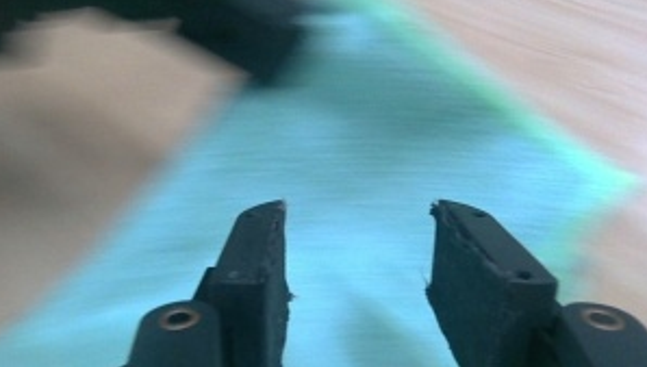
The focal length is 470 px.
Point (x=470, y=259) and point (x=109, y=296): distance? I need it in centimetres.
The distance is about 12.0 cm.
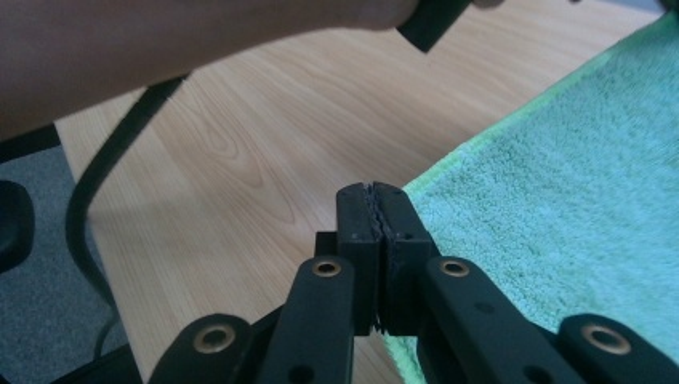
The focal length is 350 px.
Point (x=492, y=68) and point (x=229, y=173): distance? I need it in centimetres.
The distance is about 26.2 cm.
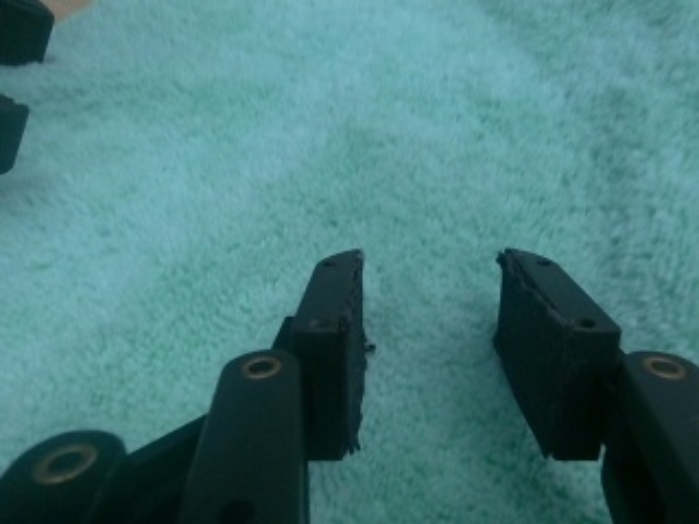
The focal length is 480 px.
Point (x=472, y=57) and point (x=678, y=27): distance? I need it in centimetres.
The distance is about 7.1 cm.
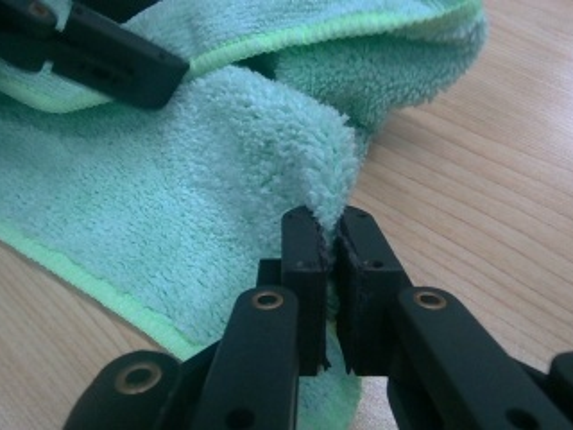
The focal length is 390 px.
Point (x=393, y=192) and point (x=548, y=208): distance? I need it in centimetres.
The distance is about 5.8 cm.
